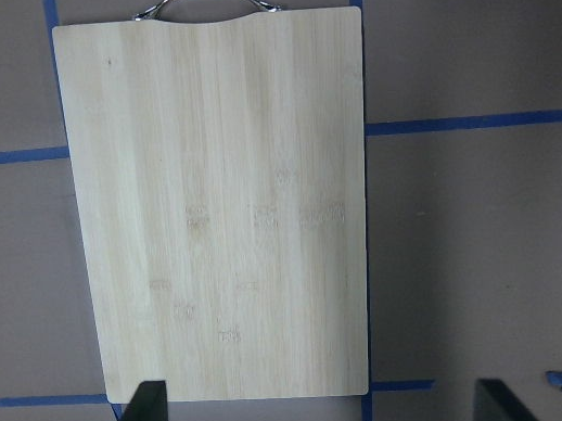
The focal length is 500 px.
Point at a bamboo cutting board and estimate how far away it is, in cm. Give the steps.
Location: (215, 135)
Edge pixels: (207, 24), (222, 398)
Apparent size = √((222 - 207)² + (398 - 24)²) = 374 px
Actual size ≈ 32.4 cm
Depth = focal length · actual size / apparent size = 500 · 32.4 / 374 = 43.3 cm
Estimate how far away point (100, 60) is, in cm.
39.2
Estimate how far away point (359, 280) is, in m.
0.43
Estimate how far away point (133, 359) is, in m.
0.45
